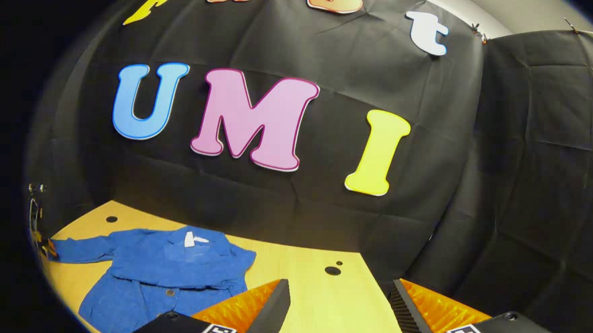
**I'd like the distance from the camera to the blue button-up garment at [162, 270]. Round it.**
Roughly 17 in.

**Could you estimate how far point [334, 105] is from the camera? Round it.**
It's about 25 in away.

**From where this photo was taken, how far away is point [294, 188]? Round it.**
About 27 in.

